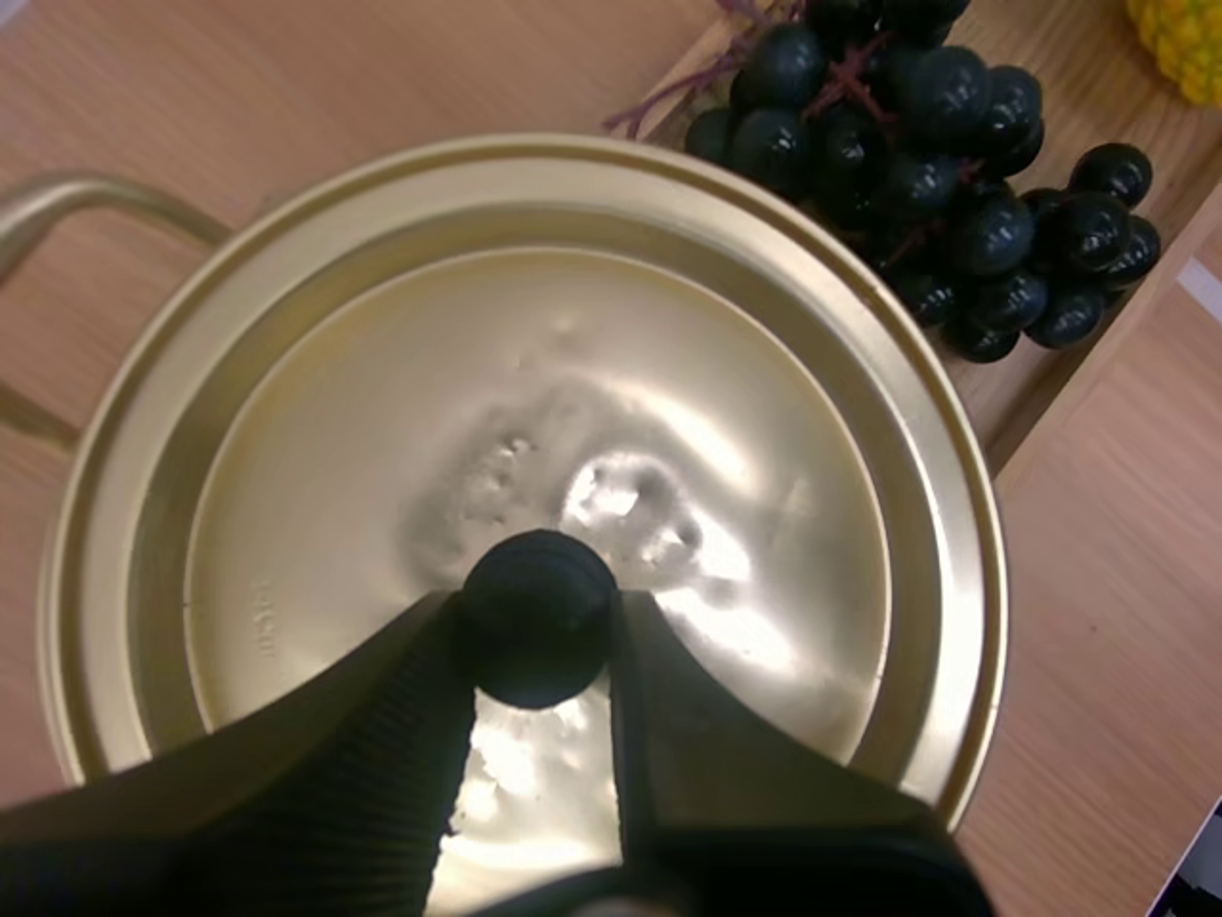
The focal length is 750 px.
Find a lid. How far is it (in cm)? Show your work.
Location: (482, 342)
Edges: (84, 445), (990, 491)
Span in the image = √((990 − 84)² + (491 − 445)²) = 907 px
Physical span ≈ 16.4 cm
Depth = focal length × physical span / span in the image = 750 × 16.4 / 907 = 13.6 cm
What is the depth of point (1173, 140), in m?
0.257
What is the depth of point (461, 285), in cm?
14.2
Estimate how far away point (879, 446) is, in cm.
14.5
